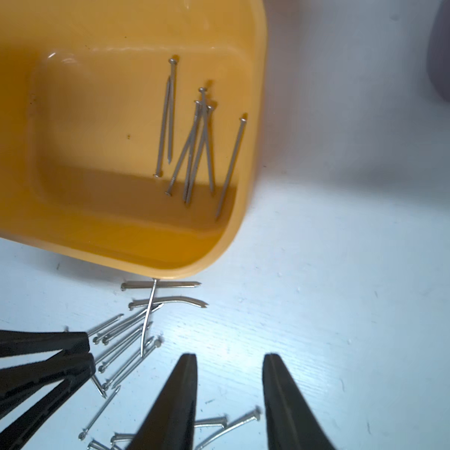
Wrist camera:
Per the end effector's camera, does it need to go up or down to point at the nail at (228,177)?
Up.

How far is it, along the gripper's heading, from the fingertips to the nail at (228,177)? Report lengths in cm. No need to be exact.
Around 12 centimetres.

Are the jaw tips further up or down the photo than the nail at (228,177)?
Down.

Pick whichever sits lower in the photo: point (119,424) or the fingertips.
Point (119,424).

